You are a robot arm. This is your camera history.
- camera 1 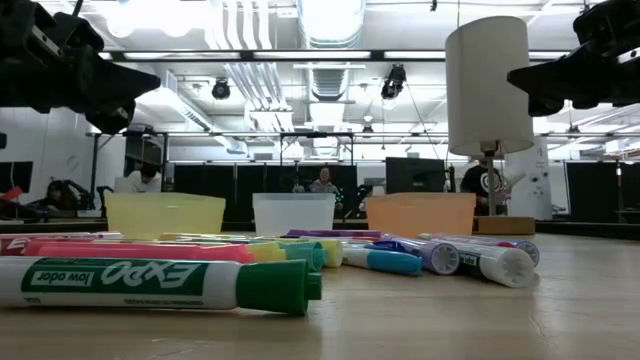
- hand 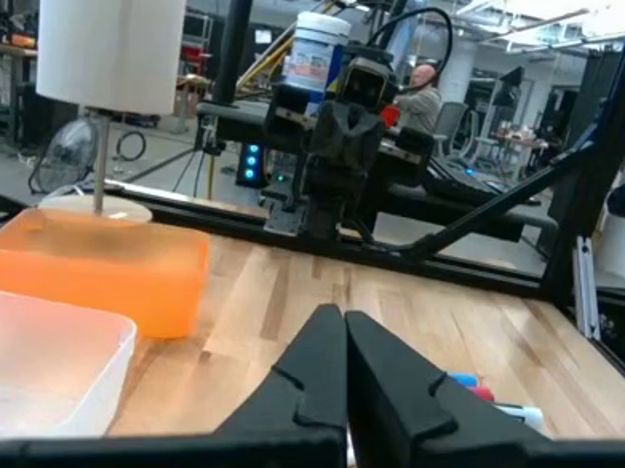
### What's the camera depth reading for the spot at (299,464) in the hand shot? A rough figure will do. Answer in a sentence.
The spot at (299,464) in the hand shot appears at a camera distance of 4cm.

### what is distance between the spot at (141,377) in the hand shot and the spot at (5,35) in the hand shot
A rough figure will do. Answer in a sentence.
A straight line from the spot at (141,377) in the hand shot to the spot at (5,35) in the hand shot would be 346cm long.

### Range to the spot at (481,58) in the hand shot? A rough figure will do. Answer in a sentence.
The spot at (481,58) in the hand shot appears at a camera distance of 368cm.

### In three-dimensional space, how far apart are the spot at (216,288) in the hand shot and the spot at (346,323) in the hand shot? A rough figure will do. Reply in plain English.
Straight-line distance, the spot at (216,288) in the hand shot to the spot at (346,323) in the hand shot: 37cm.

